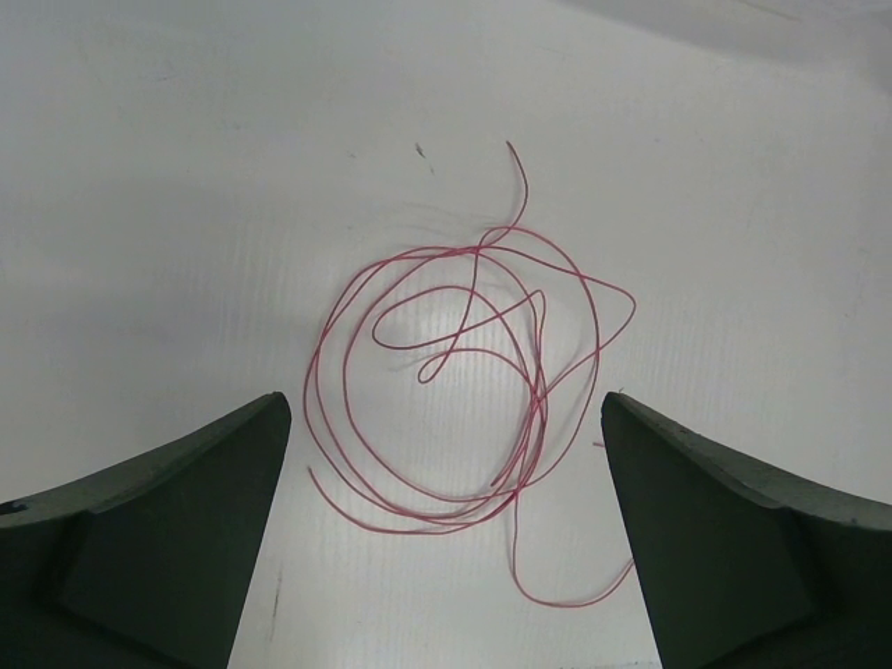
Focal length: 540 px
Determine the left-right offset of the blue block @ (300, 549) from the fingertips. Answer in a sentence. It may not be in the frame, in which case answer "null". null
How far in front of the end effector tip, along its axis, is the coil @ (534, 377)? Tell me briefly. It may not be in the frame, in which case answer "null". Roughly 3.6 in.
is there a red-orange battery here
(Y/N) N
